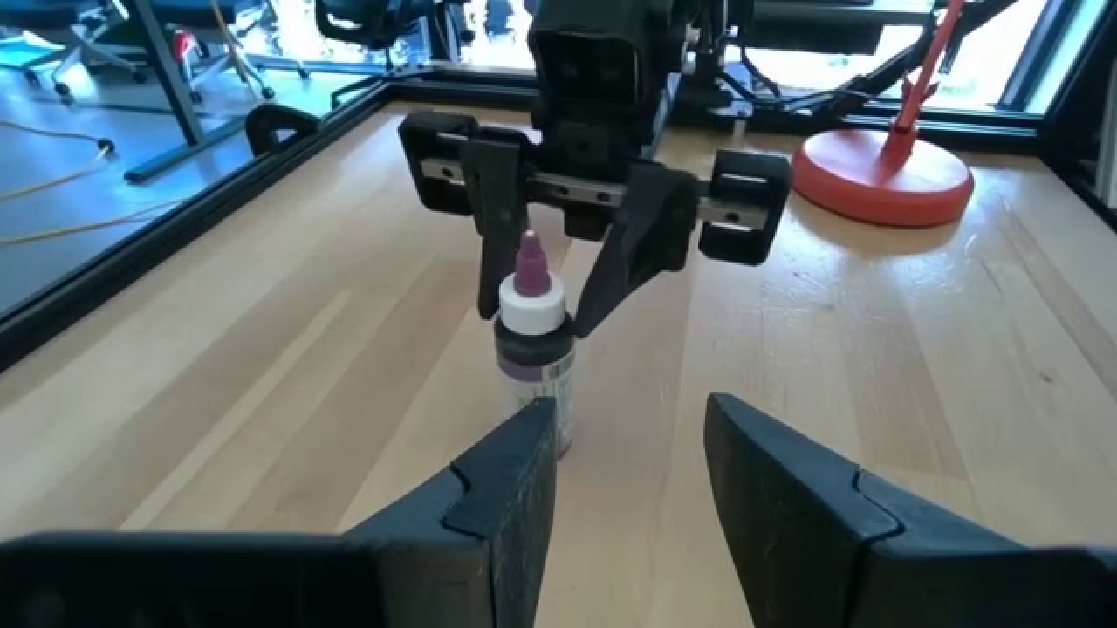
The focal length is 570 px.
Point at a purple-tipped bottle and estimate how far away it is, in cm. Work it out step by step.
Location: (533, 325)
Edges: (496, 342), (573, 342)
Size in the image = 573 - 496 = 77 px
Physical size ≈ 3.1 cm
Depth = focal length · physical size / size in the image = 570 · 3.1 / 77 = 22.9 cm
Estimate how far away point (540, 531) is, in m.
0.085
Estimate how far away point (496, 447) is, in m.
0.080
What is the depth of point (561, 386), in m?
0.243
